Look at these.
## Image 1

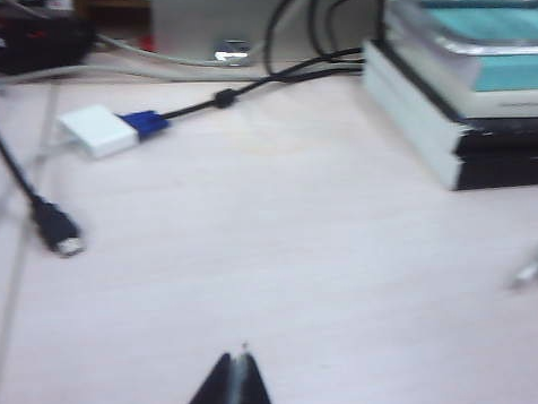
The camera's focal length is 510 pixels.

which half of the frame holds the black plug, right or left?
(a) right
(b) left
b
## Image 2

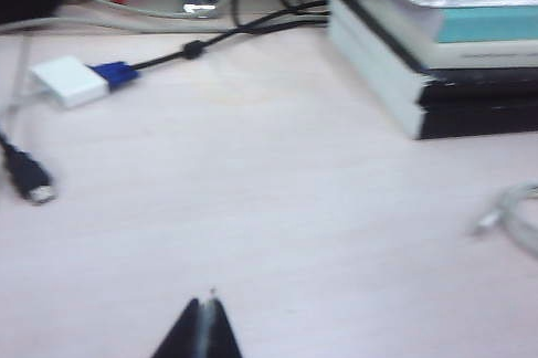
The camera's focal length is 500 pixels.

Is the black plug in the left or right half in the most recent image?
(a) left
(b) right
a
